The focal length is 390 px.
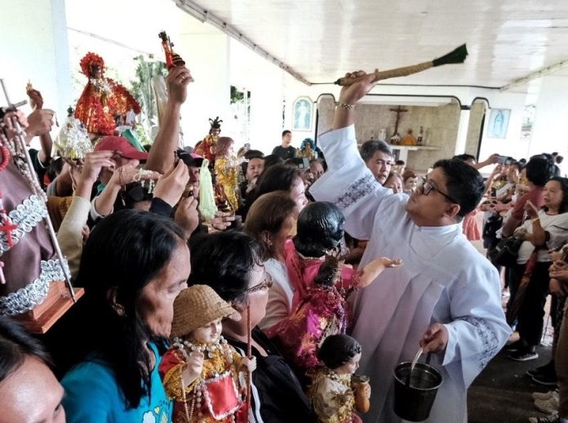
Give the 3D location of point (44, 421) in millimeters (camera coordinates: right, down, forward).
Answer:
(-310, 273, 502)

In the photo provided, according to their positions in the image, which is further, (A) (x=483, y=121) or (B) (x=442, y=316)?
(A) (x=483, y=121)

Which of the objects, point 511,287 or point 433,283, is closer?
point 433,283

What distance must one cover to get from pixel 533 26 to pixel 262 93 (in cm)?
705

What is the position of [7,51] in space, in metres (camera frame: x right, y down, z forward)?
(-1.75, -1.01, 2.45)

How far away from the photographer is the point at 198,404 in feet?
2.95

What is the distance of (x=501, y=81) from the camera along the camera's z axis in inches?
431

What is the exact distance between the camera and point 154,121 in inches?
212

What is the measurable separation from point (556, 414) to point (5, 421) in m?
2.94

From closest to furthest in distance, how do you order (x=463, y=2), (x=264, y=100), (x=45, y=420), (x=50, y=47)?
(x=45, y=420), (x=50, y=47), (x=463, y=2), (x=264, y=100)

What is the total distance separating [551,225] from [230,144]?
94.4 inches

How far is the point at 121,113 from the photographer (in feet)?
8.24

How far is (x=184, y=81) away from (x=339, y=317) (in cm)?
100

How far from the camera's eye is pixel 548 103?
25.9 feet

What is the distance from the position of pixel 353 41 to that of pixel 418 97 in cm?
694

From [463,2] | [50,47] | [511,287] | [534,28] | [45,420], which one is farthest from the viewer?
[534,28]

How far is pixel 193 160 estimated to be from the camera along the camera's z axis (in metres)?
2.30

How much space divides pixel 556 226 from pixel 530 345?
1077 mm

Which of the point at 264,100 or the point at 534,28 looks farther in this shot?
the point at 264,100

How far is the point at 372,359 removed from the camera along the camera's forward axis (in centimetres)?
158

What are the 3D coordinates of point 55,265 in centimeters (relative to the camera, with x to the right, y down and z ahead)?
(-43, 10, 73)

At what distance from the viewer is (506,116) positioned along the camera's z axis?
493 inches

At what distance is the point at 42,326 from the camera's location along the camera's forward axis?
68cm
